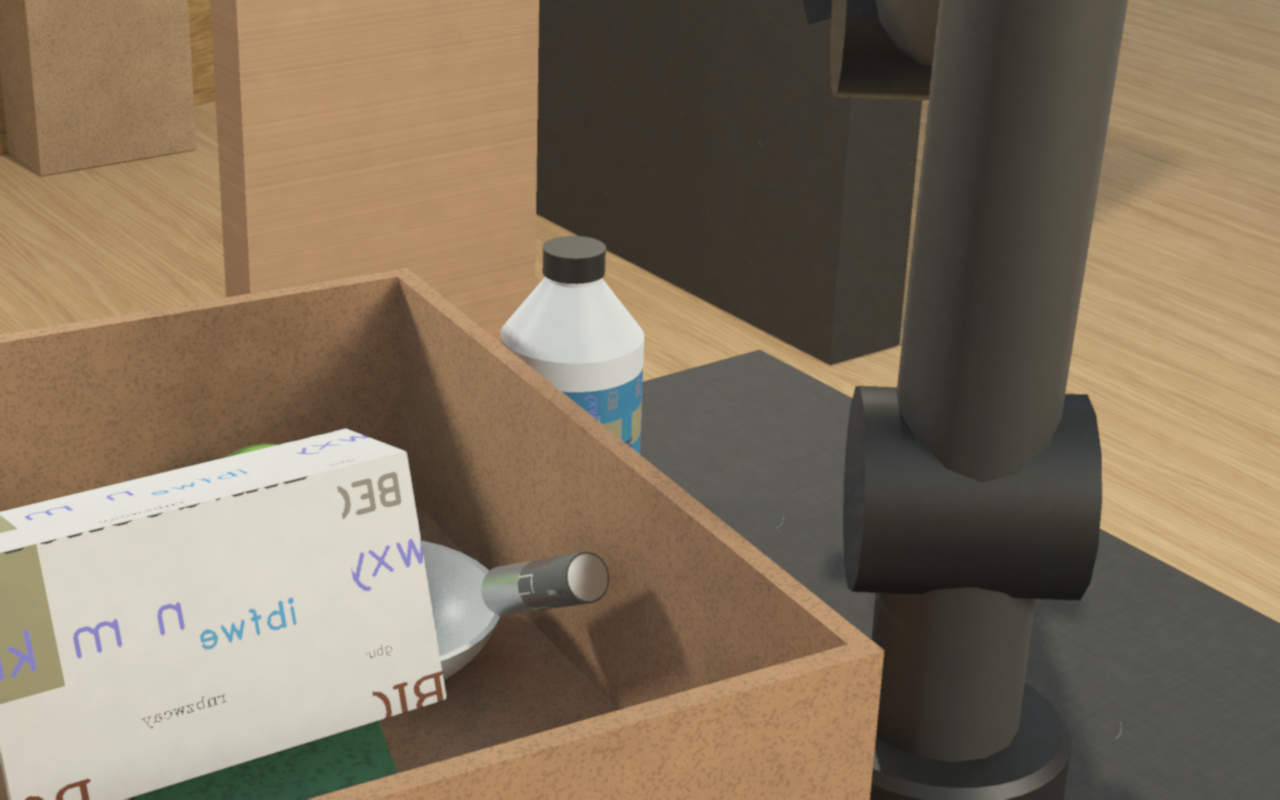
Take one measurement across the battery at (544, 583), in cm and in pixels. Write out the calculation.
Physical size ≈ 2.0 cm
Edges: (541, 559), (548, 608)
Size in the image = √((548 - 541)² + (608 - 559)²) = 49 px
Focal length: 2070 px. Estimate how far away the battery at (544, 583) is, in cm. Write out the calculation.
Distance from the camera = focal length × physical size / size in the image = 2070 × 2.0 / 49 = 84.5 cm
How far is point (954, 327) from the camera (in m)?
0.722
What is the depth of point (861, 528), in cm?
75.4
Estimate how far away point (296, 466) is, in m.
0.777
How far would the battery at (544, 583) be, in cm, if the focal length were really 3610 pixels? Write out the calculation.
Distance from the camera = focal length × physical size / size in the image = 3610 × 2.0 / 49 = 147.3 cm
